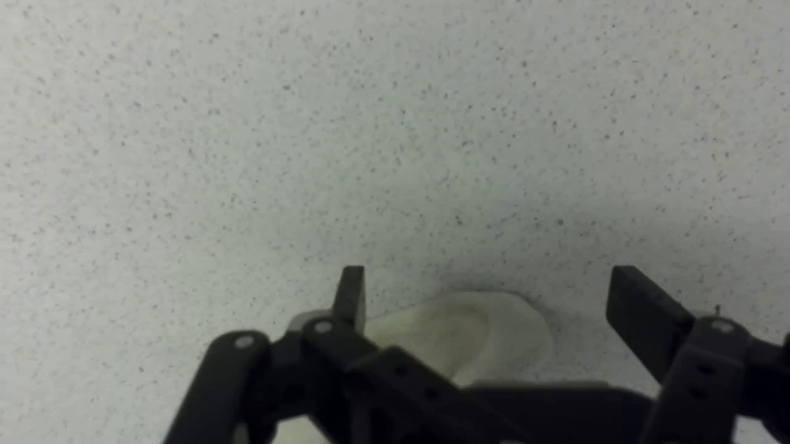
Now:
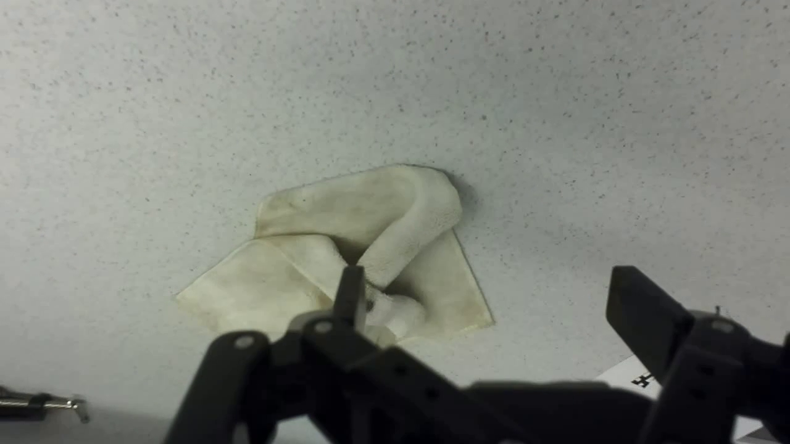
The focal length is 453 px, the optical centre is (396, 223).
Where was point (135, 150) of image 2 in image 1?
[130, 305]
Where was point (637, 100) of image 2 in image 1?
[743, 183]
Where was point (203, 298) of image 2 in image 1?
out of view
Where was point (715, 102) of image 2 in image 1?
out of view
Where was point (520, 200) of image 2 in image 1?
hidden
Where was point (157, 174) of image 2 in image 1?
[155, 334]
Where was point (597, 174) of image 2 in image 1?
[708, 279]
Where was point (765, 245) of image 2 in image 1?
out of view
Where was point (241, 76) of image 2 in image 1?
[266, 201]
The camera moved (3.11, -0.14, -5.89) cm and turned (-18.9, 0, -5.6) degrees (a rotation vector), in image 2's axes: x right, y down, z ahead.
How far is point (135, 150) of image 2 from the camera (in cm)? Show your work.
Match in image 1: (130, 305)
Lens distortion: small
Corrected for the turn = (130, 305) rotated by (18.9, 0, 5.6) degrees = (129, 128)
Disparity in y = 128 − 150 = -22 px
Pixels from centre = 128 − 223 = -95 px
Depth = (focal length × move down − pixels from centre × move ahead) ÷ disparity = (453 × (-0.14) − (-95) × (-5.89)) ÷ (-22) = (-63.42 − 559.55) ÷ (-22) = -622.97 ÷ (-22) = 28.3 cm
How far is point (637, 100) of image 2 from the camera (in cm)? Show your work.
Match in image 1: (743, 183)
Lens distortion: small
Corrected for the turn = (743, 183) rotated by (18.9, 0, 5.6) degrees = (779, 61)
Disparity in x = 779 − 637 = 142 px
Pixels from centre = 779 − 396 = 383 px
Depth = (focal length × move right − pixels from centre × move ahead) ÷ disparity = (453 × 3.11 − 383 × (-5.89)) ÷ 142 = (1408.83 − (-2255.87)) ÷ 142 = 3664.7 ÷ 142 = 25.8 cm
